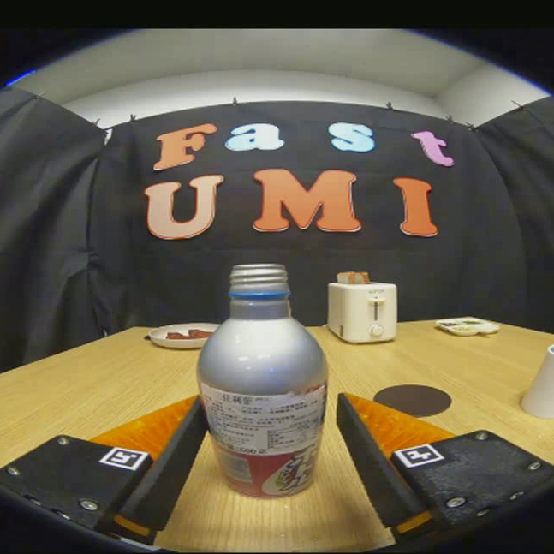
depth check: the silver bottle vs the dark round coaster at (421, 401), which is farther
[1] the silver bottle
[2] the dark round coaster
[2]
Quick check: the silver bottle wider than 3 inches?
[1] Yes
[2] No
[2]
